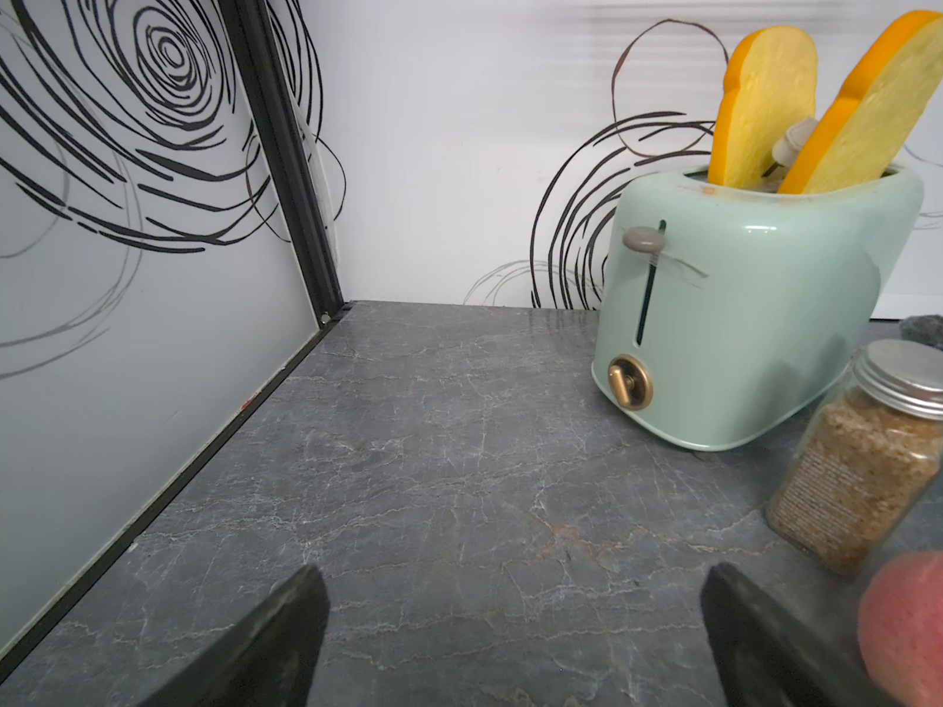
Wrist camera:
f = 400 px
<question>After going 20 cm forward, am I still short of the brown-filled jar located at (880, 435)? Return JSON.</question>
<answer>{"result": false}</answer>
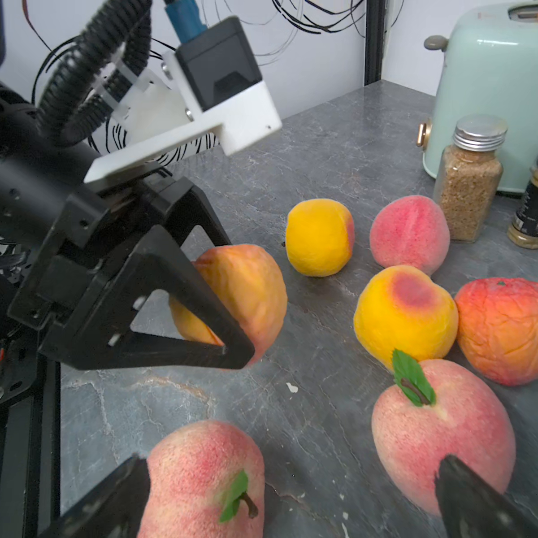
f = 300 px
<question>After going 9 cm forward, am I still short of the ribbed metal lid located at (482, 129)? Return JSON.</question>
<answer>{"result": true}</answer>
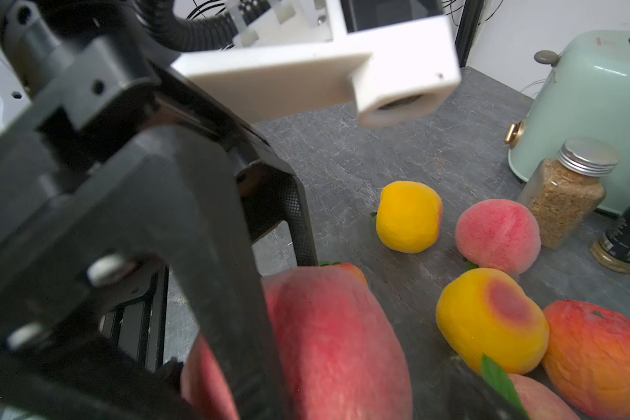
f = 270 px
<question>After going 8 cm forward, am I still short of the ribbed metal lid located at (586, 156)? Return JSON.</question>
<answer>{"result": true}</answer>
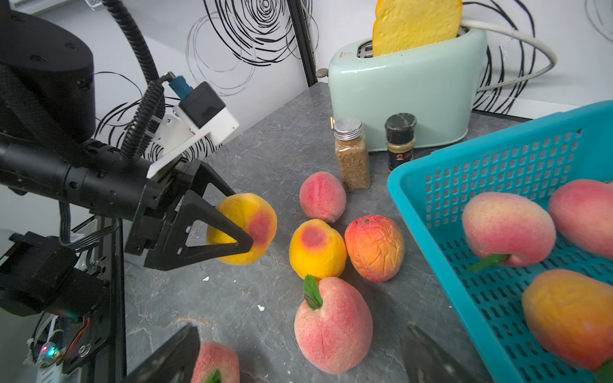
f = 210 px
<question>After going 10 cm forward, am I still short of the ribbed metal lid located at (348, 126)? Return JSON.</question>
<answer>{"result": true}</answer>
